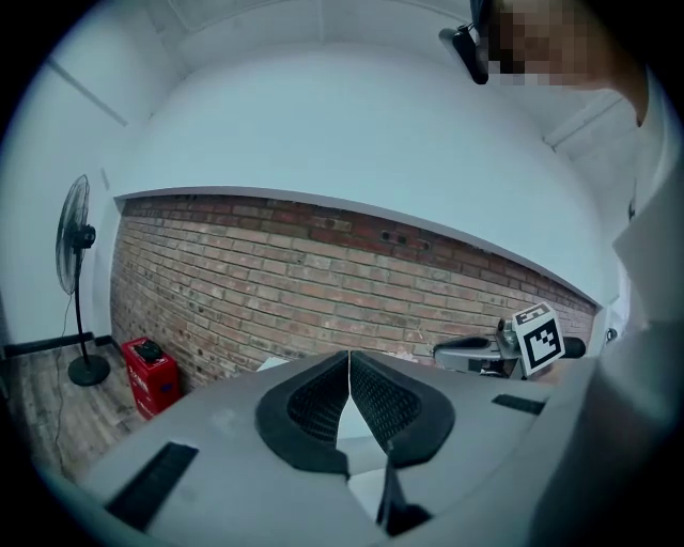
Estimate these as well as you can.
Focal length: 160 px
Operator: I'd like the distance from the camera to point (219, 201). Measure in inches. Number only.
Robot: 26.6
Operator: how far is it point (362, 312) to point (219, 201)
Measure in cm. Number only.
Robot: 90.0
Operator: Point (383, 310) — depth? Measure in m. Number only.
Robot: 0.655
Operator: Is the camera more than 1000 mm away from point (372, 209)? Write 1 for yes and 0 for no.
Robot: 0
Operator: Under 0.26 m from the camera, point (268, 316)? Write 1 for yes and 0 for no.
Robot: 0
